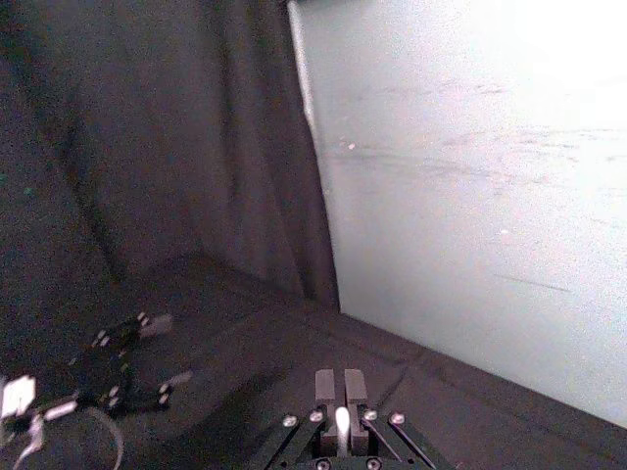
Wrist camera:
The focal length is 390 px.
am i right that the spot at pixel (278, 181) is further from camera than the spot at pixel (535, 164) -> Yes.
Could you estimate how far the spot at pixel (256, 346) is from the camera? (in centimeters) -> 55.1 cm.
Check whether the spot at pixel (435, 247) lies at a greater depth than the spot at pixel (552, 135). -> Yes.
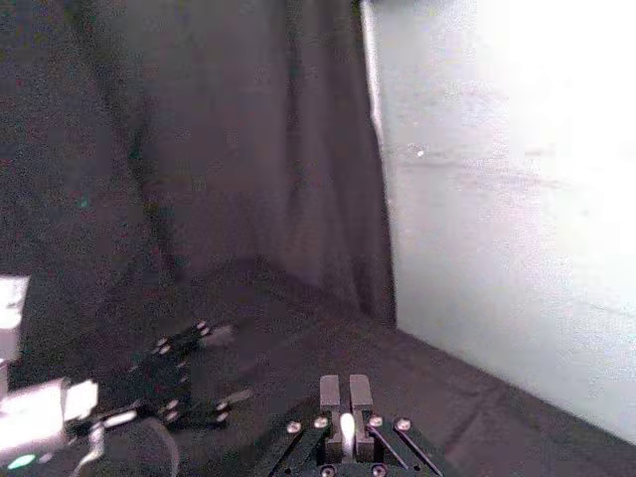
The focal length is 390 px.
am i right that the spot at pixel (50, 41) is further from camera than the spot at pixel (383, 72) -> No.
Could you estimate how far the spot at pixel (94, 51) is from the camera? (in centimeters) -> 61.8 cm.
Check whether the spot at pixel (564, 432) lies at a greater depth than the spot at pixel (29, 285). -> No.
